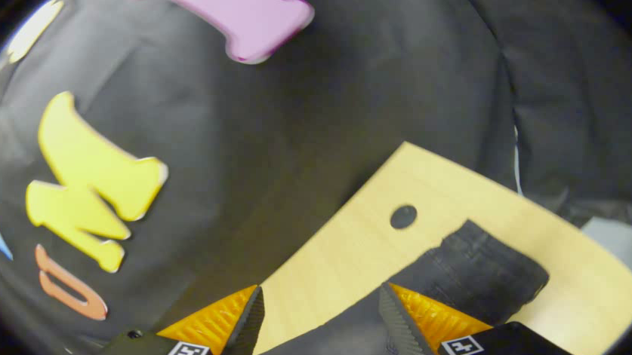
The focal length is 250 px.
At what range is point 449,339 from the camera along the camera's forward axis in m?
0.066

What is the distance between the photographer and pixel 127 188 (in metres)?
0.356

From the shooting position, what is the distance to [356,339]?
295 mm

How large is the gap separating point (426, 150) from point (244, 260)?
503 millimetres

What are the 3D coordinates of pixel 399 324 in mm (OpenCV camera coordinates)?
(41, 80, 92)

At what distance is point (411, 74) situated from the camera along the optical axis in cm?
40.1

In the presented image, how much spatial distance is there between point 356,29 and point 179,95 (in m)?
0.314

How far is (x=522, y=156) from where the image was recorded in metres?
0.536

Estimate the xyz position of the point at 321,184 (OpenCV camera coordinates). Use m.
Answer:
(0.010, 0.015, 0.478)

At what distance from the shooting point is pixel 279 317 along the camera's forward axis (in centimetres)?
45.3

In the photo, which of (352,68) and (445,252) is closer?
(445,252)

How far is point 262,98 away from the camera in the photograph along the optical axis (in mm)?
358

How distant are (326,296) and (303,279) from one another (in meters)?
0.090

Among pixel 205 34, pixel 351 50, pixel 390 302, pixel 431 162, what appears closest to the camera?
pixel 390 302

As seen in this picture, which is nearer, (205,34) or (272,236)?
(205,34)

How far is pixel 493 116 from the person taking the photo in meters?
0.473

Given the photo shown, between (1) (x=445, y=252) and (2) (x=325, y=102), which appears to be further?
(2) (x=325, y=102)

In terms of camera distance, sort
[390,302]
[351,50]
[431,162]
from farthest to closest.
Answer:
[431,162], [351,50], [390,302]

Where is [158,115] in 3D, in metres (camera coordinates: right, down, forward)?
(-0.253, -0.117, 0.319)

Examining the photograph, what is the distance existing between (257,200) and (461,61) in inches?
21.04

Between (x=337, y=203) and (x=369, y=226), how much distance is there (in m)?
0.094

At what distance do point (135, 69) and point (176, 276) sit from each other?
0.516 meters

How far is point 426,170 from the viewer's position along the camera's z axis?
0.439 meters
